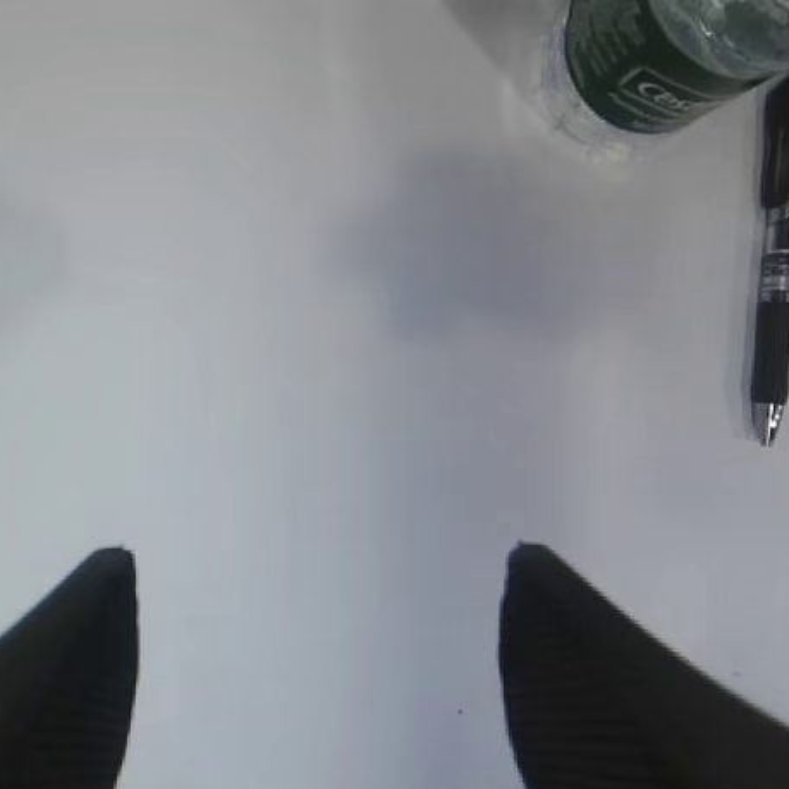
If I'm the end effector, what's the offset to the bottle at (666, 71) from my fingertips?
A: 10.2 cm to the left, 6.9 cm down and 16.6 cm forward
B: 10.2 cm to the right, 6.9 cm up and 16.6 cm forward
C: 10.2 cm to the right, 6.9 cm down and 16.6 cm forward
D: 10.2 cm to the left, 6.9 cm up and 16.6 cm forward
B
